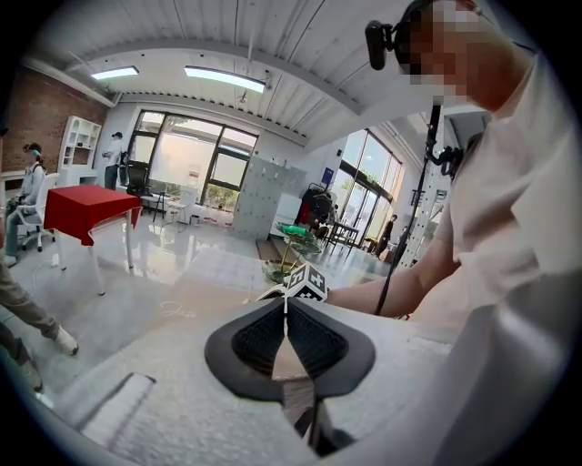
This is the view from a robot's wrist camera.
What distance separates the spot at (325,159) from the camera? Answer in a sentence. -> The camera's distance to the spot at (325,159) comes out to 3.59 m.
What distance separates the spot at (176,134) from the camera? Answer in a sentence. -> The camera's distance to the spot at (176,134) comes out to 2.52 m.
What distance separates the spot at (269,241) from the camera? Answer in a sentence. -> The camera's distance to the spot at (269,241) comes out to 3.27 m.
What distance separates the spot at (407,187) from the camera? Answer in a sentence. -> The camera's distance to the spot at (407,187) comes out to 4.73 m.
What distance separates the spot at (416,236) from the camera? Answer in a sentence. -> The camera's distance to the spot at (416,236) comes out to 0.46 m.
